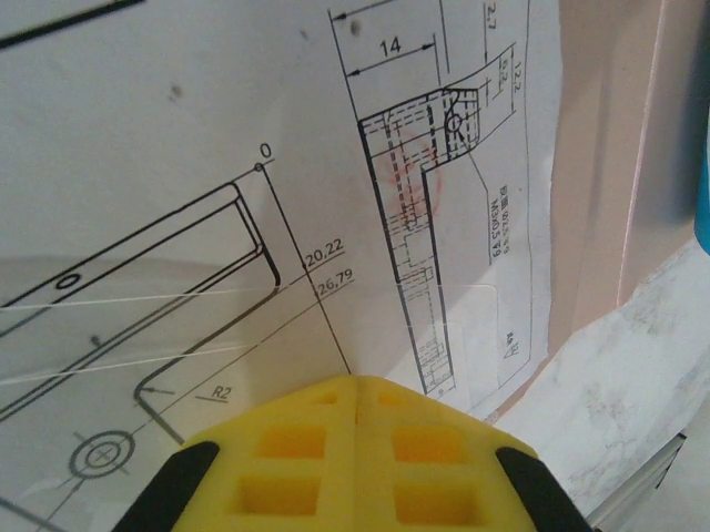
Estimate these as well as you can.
- Please estimate how far the spot at pixel column 600, row 116 lies from the drawing sheet at pixel column 166, row 111. Use centimetres.
= 10.4
- I'd like to know the distance between the spot at pixel column 474, row 155 and the spot at pixel column 638, row 102. Use centimetres.
= 6.8
- How far do you reckon the spot at pixel column 373, row 279 is from the spot at pixel column 483, row 323? Use centimetres.
= 4.4
- What depth does the camera see the spot at pixel column 638, row 102 at? Use centimetres.
= 11.8
- Is the spot at pixel column 474, row 155 further back in the scene than the drawing sheet at pixel column 166, row 111? Write 1 for yes and 0 for no.
= 1
- Between the spot at pixel column 426, row 172 and the spot at pixel column 483, row 323, which is further from where the shot was taken?
= spot at pixel column 483, row 323
